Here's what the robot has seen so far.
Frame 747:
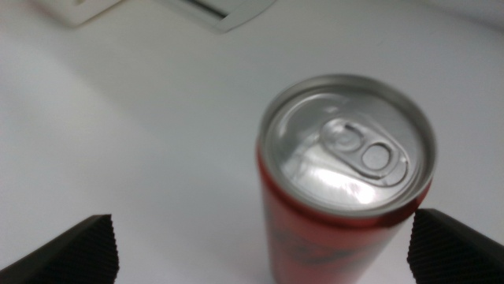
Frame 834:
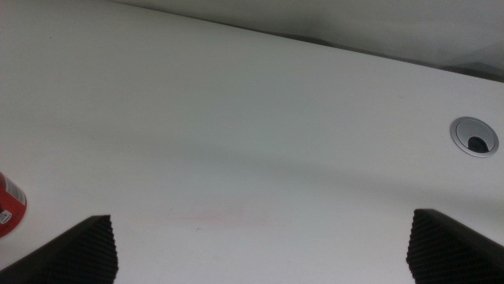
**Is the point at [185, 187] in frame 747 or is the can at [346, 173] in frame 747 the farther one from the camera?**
point at [185, 187] in frame 747

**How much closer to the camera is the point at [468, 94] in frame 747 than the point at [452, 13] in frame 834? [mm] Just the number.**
147

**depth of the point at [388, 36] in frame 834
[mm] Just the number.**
488

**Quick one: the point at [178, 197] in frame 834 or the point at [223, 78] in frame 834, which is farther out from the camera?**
point at [223, 78] in frame 834

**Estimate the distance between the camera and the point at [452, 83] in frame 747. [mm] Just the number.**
308

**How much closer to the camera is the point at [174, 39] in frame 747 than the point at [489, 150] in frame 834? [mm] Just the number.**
63

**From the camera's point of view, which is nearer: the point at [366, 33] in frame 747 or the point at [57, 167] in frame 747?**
point at [57, 167] in frame 747

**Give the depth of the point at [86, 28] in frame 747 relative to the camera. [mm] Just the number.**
364

